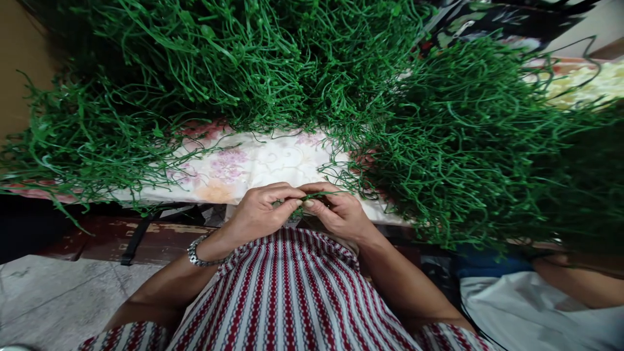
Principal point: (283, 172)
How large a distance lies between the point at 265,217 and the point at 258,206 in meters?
0.017

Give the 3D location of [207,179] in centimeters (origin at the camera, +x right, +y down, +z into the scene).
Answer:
(-14.1, 1.7, 28.5)

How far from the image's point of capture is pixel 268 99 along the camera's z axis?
0.557ft

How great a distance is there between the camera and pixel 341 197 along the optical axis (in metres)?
0.188

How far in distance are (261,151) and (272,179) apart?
7.8 cm

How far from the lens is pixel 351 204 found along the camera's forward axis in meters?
0.187

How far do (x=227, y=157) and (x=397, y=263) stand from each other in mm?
342

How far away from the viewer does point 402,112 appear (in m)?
0.309

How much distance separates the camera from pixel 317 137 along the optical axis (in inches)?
12.69

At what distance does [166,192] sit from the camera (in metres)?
0.277

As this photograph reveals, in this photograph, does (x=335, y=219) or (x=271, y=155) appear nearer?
(x=335, y=219)

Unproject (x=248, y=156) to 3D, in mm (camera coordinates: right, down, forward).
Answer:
(-69, -43, 303)

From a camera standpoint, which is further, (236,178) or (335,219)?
(236,178)

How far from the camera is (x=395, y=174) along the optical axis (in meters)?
0.247

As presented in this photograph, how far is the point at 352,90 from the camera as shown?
0.270 m

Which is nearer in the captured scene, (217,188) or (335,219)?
(335,219)

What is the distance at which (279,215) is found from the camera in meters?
0.171

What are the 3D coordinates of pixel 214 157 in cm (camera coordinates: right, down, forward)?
(-13.5, -4.0, 30.2)

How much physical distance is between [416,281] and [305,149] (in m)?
0.309

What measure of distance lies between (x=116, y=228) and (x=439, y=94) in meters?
0.970

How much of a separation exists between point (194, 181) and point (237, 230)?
0.175 m
